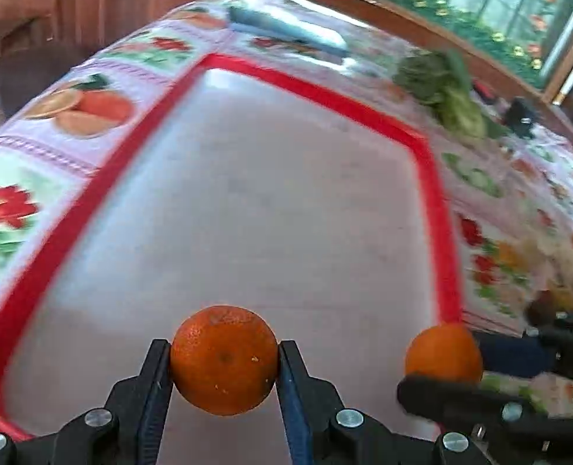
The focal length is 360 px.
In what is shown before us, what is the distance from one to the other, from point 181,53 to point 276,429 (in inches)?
12.90

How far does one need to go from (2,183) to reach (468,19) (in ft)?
4.994

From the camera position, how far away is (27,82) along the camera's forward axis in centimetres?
67.4

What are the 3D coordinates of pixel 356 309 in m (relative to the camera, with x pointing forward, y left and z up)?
(0.192, -0.039, -0.041)

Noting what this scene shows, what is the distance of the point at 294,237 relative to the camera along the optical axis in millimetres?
210

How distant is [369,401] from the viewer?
0.161 metres

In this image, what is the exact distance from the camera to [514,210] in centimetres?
34.4

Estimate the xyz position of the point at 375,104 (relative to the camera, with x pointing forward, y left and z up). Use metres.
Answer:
(0.373, -0.101, 0.139)

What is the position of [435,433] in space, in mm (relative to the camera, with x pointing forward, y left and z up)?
(159, -84, -103)

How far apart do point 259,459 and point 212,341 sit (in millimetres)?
68

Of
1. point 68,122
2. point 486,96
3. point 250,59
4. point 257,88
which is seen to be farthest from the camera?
point 486,96

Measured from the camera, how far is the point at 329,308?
18.7 centimetres

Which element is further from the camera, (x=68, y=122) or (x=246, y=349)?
(x=68, y=122)

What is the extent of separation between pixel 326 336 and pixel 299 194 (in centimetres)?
9.7

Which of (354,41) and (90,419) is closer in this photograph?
(90,419)

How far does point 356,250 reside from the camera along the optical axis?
22.1 centimetres

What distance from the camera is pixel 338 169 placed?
26.7 centimetres

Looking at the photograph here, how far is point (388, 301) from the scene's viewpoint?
0.204 meters

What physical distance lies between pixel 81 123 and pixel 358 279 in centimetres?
20.6

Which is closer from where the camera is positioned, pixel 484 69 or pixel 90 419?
pixel 90 419

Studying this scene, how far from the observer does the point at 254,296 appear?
17.7 cm

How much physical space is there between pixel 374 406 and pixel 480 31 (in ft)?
4.900

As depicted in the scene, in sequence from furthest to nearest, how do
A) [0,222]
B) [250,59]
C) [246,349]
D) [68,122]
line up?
[250,59]
[68,122]
[0,222]
[246,349]
